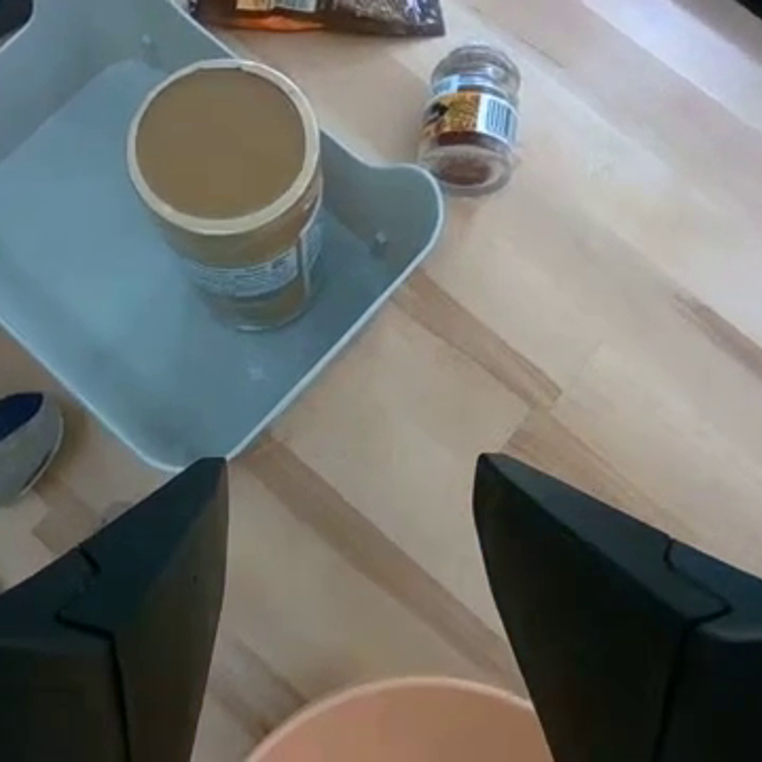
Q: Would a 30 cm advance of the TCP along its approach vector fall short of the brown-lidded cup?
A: No.
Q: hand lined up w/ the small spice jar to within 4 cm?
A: No.
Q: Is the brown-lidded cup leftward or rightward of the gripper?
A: Left.
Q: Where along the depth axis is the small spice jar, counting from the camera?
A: About 28.7 cm.
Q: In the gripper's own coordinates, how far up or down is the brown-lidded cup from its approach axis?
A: Up 3.7 cm.
